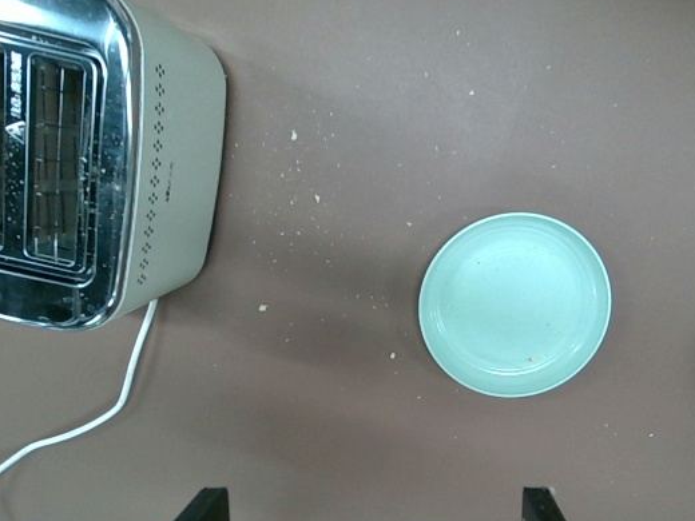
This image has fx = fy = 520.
Across and up/down, how far is the toaster from where the TCP is pointing?
1: right by 193 millimetres, then up by 182 millimetres
2: left by 193 millimetres, then up by 182 millimetres
3: right by 193 millimetres, then down by 182 millimetres
4: left by 193 millimetres, then down by 182 millimetres
2
Across and up/down, how far is the plate @ column 516, row 299 from where the TCP is pointing?
1: left by 124 millimetres, then down by 34 millimetres
2: left by 124 millimetres, then up by 34 millimetres
3: right by 124 millimetres, then up by 34 millimetres
4: right by 124 millimetres, then down by 34 millimetres
3
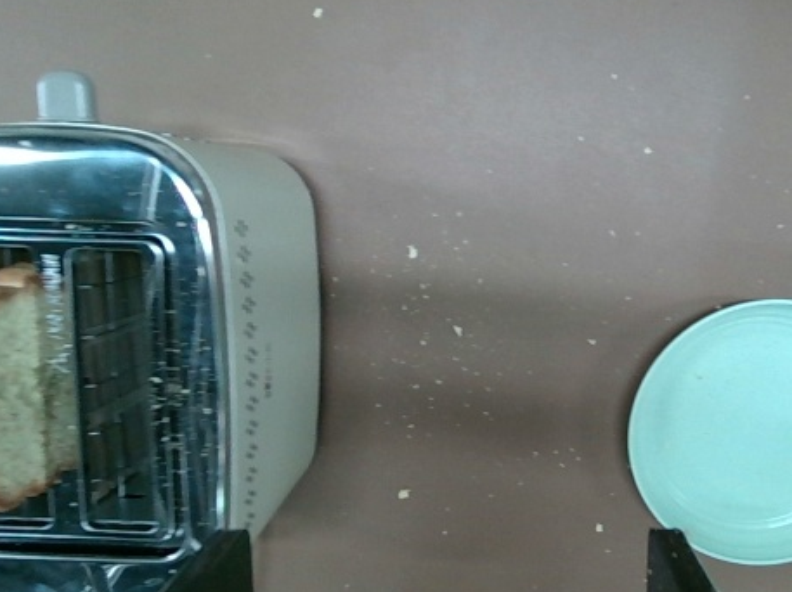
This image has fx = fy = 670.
Across and up/down, how far is the toaster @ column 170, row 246 from where the TCP is pointing?
1: left by 136 millimetres, then up by 69 millimetres
2: right by 136 millimetres, then down by 69 millimetres
3: left by 136 millimetres, then down by 69 millimetres
4: right by 136 millimetres, then up by 69 millimetres
1
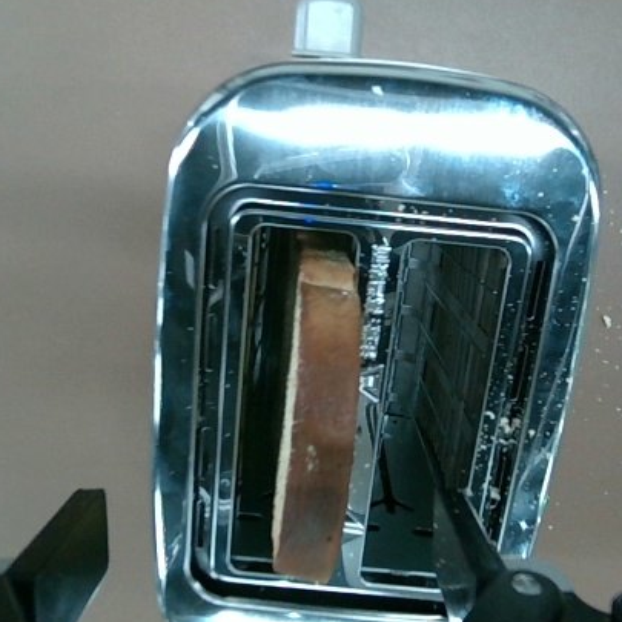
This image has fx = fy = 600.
Across and up/down, how far is the bread slice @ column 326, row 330 from where the TCP is pointing?
1: right by 15 millimetres, then up by 47 millimetres
2: right by 15 millimetres, then down by 47 millimetres
1
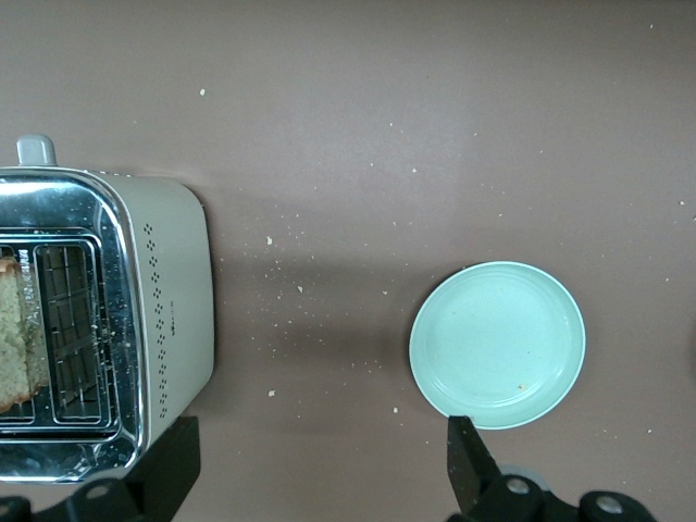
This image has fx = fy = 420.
Across and up/down, how far is the toaster from where the TCP is pointing?
1: right by 167 millimetres, then up by 59 millimetres
2: left by 167 millimetres, then up by 59 millimetres
3: right by 167 millimetres, then down by 59 millimetres
4: left by 167 millimetres, then down by 59 millimetres
2
